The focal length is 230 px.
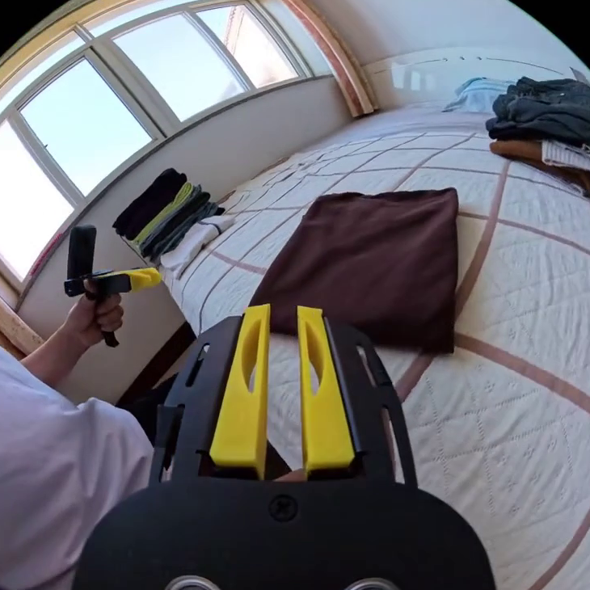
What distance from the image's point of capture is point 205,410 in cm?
6.4

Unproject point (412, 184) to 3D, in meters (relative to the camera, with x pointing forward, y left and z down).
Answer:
(0.324, -0.186, -0.185)

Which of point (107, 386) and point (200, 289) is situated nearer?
point (200, 289)

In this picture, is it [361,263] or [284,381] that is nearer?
[284,381]

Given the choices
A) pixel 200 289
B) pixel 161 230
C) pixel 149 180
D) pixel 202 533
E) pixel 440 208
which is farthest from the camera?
pixel 149 180

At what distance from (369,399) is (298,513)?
44mm

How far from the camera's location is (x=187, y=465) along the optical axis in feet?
0.155

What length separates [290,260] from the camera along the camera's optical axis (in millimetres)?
280

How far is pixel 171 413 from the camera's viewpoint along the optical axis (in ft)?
0.204

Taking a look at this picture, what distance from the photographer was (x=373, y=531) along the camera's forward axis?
0.030 m

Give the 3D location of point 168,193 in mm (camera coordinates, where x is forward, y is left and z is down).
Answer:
(716, 444, -382)

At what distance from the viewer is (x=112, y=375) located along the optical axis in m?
1.059

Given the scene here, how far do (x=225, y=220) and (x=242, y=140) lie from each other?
34.58 inches

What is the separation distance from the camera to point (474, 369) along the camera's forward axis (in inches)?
4.31

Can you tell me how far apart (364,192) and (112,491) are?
0.556m

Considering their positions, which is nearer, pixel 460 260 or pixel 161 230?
pixel 460 260

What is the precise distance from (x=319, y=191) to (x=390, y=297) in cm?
37.3

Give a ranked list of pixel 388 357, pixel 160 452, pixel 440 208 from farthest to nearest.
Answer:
pixel 440 208 > pixel 388 357 > pixel 160 452

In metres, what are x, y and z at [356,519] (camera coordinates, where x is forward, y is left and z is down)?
(0.033, -0.015, 0.050)

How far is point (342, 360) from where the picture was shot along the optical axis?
0.085 meters

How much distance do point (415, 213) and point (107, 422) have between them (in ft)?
1.576

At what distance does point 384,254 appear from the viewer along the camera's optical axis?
0.700 ft

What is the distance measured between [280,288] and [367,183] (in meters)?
0.293
